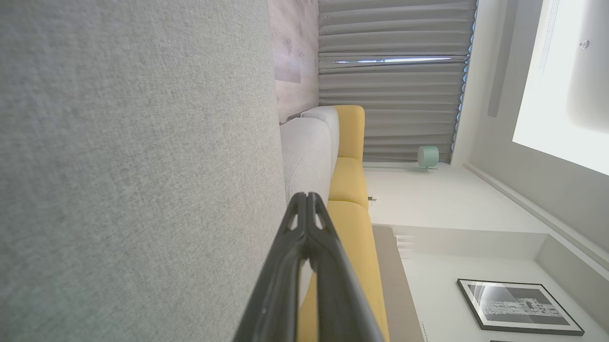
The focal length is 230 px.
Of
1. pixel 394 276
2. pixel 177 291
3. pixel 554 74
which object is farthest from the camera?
pixel 554 74

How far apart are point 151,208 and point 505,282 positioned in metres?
2.283

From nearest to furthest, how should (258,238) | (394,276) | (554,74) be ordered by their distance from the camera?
(258,238), (394,276), (554,74)

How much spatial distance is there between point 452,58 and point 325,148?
2.979 m

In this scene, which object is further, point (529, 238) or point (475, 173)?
point (475, 173)

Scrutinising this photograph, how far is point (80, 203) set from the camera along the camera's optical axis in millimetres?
100

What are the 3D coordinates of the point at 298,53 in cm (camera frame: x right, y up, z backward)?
(-5.3, 114.1, -205.6)

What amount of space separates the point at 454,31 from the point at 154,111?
3944 millimetres

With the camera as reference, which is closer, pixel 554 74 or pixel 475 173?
pixel 554 74

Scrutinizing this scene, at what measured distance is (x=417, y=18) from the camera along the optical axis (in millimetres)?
2946

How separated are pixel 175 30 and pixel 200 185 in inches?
4.23

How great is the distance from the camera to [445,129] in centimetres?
335.1

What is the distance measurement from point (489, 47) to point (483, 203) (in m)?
2.113

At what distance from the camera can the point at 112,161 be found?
0.371 feet

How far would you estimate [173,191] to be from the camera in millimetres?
152

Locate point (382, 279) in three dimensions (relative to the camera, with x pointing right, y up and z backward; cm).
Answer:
(47.9, -61.0, -142.2)

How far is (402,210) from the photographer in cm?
222.2

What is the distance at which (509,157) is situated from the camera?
259.7 centimetres

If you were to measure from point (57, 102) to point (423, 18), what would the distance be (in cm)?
389.4

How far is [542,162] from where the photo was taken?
7.091 ft

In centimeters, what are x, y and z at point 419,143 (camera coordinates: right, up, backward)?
(172.8, 57.0, -347.5)

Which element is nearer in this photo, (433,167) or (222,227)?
(222,227)

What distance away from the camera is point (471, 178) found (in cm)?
293.5
